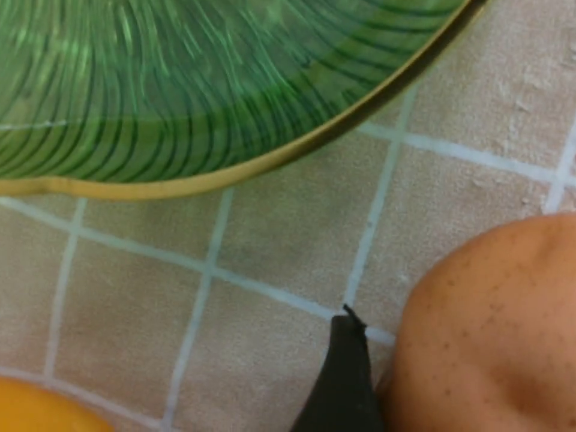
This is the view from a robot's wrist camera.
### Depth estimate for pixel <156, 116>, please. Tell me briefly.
It's about 14.0 centimeters away.

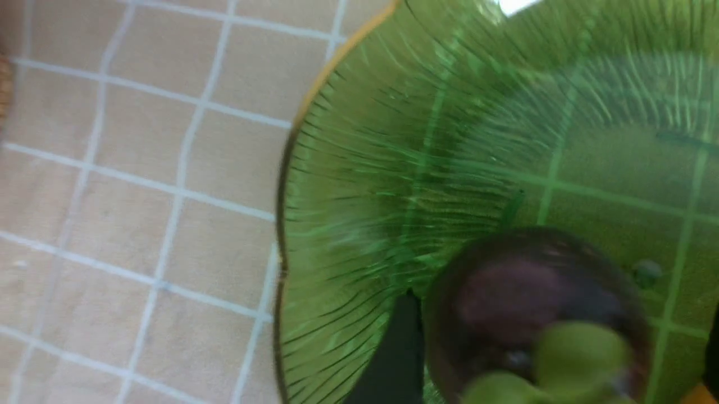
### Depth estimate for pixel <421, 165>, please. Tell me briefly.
It's about 19.6 centimeters away.

